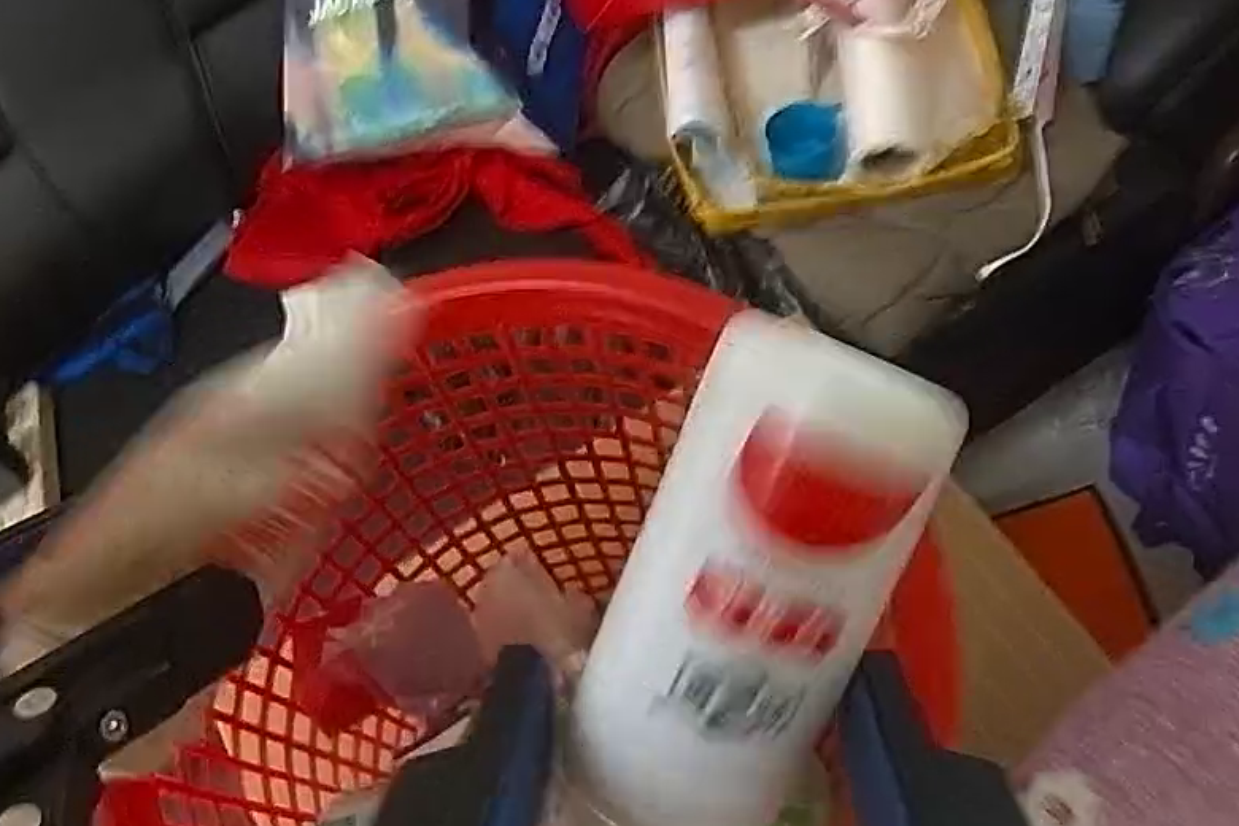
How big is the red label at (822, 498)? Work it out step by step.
Real size ≈ 1.8 cm
Endpoints: (739, 455), (888, 533)
Size in the image = √((888 − 739)² + (533 − 455)²) = 168 px
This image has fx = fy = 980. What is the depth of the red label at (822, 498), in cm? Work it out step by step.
Distance from the camera = focal length × real size ÷ size in the image = 980 × 1.8 ÷ 168 = 10.5 cm
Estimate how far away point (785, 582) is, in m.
0.100
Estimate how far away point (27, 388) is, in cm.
77.9
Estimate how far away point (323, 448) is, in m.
0.152
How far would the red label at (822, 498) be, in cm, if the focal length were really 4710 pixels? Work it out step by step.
Distance from the camera = focal length × real size ÷ size in the image = 4710 × 1.8 ÷ 168 = 50.5 cm
